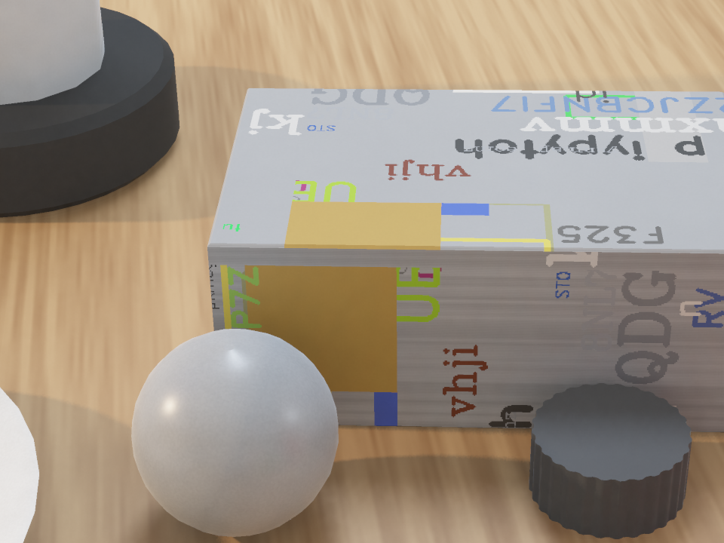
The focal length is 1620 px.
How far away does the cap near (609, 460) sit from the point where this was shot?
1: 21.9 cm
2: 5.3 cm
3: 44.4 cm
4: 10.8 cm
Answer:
3
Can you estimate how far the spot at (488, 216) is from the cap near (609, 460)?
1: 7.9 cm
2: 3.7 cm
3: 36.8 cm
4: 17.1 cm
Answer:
1
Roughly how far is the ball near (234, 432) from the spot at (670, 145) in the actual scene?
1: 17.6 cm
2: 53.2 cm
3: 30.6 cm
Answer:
1
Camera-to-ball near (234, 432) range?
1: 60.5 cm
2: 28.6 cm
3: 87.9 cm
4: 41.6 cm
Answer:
4
